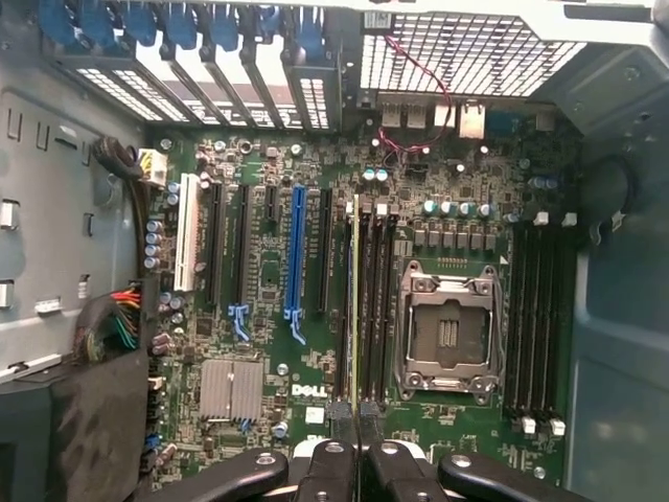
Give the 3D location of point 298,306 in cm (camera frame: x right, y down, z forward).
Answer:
(-2.6, 3.8, 30.3)

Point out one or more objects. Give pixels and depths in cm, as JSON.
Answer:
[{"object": "finned silver heatsink", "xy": [231, 390], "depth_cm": 30.3}]

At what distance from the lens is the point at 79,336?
243 mm

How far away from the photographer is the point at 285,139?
1.025ft

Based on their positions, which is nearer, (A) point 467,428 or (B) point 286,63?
(B) point 286,63

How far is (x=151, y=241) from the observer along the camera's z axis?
0.306m

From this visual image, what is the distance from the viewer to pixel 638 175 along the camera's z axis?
245 millimetres

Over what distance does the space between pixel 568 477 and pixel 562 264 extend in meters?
0.156

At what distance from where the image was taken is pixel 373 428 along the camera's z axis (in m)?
0.117

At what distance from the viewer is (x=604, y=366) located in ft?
0.871

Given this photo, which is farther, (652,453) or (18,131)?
(652,453)

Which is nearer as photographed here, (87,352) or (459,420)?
(87,352)

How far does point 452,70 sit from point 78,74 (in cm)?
21.2

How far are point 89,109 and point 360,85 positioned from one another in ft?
0.556

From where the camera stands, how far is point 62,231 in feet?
0.763

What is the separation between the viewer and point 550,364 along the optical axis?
0.300 meters

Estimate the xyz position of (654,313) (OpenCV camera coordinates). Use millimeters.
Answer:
(181, 32, 229)

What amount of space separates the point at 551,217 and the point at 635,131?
0.243ft
